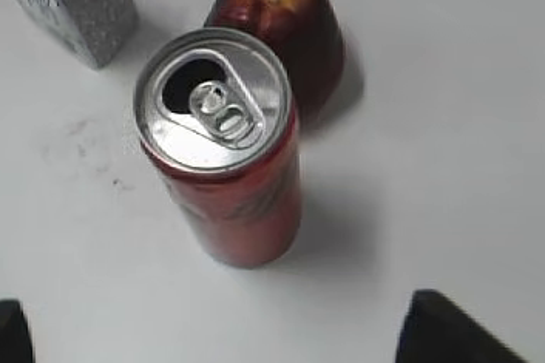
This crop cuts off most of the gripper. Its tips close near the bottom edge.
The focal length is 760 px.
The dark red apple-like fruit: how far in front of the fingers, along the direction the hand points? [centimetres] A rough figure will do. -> 24
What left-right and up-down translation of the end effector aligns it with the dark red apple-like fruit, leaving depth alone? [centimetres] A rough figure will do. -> 3 right; 1 up
